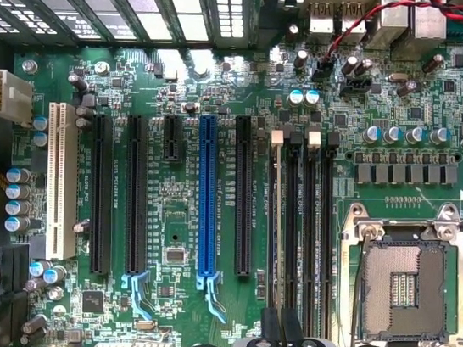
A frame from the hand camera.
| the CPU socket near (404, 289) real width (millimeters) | 48 |
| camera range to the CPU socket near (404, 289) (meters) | 0.197 |
